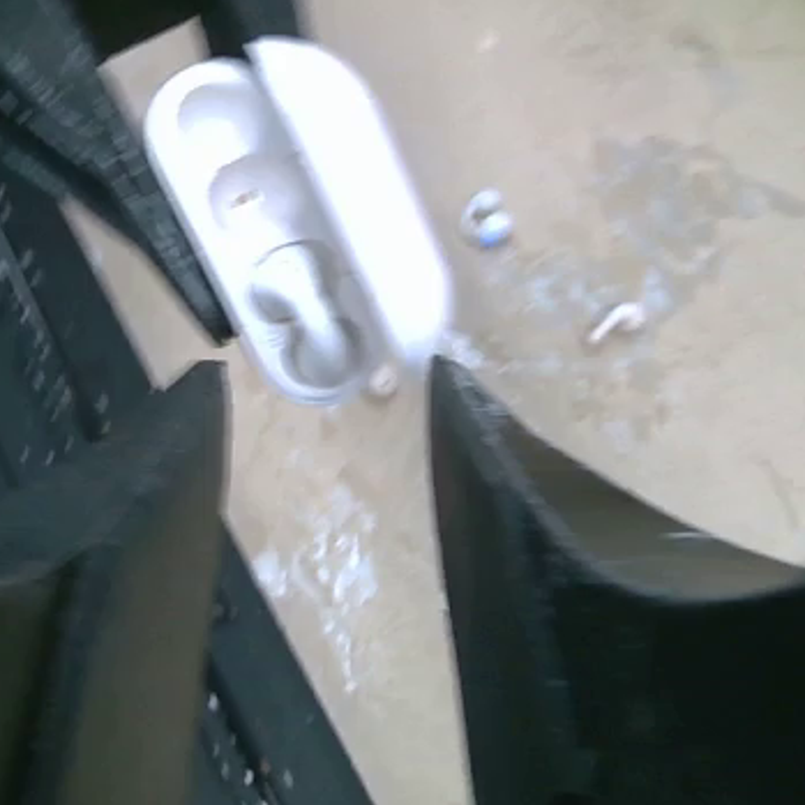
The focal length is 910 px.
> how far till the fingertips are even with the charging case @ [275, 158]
3.5 cm.
